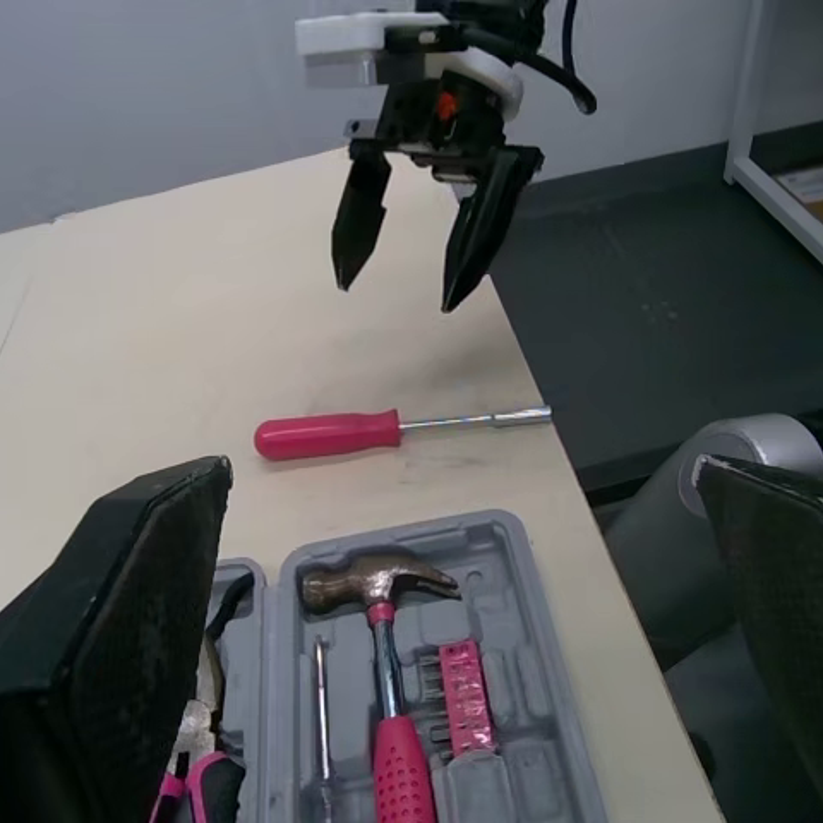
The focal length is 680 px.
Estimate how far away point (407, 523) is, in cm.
32.9
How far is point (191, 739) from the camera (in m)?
0.278
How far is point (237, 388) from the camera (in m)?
0.444
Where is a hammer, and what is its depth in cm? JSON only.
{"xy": [372, 582], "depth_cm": 31.2}
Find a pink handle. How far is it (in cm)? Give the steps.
Position in the image: (292, 438)
Edges: (254, 442), (397, 428)
Apparent size = √((397 − 254)² + (442 − 428)²) = 144 px
Physical size ≈ 8.3 cm
Distance = focal length × physical size ÷ apparent size = 680 × 8.3 ÷ 144 = 39.2 cm
